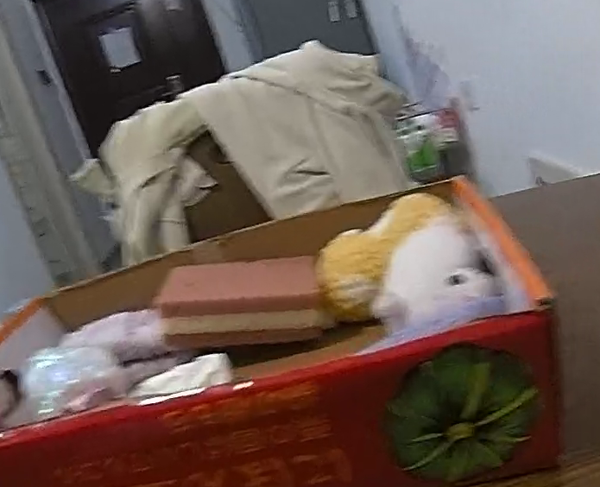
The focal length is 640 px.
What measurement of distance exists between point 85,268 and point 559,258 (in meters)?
4.011

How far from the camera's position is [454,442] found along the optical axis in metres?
0.227

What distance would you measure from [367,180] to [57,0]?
416.1 centimetres

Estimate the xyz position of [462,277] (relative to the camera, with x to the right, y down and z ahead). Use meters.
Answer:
(0.083, 0.015, 0.324)

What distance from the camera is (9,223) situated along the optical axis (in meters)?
3.133

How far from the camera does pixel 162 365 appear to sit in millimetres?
402

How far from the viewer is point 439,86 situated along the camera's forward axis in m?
2.105

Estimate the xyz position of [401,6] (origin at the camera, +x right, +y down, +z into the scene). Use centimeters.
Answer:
(36.8, -88.7, 223.6)

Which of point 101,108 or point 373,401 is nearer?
point 373,401

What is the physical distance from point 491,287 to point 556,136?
109.9cm

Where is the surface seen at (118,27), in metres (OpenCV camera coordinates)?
(-1.278, -1.654, 4.441)

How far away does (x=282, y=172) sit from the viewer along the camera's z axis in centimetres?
110.3

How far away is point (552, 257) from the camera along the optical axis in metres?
0.440

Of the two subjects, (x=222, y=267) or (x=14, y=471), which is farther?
(x=222, y=267)

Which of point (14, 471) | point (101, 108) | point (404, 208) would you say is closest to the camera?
point (14, 471)

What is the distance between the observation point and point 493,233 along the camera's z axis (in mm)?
300

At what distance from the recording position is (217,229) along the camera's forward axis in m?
1.137

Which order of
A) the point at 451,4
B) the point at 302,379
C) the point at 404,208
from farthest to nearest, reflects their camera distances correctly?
1. the point at 451,4
2. the point at 404,208
3. the point at 302,379

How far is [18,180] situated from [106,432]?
3.670m

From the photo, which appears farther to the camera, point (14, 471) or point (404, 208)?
point (404, 208)

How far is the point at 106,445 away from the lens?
0.782 ft

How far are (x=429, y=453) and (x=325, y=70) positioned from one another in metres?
0.935

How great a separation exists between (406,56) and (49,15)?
312.0 cm
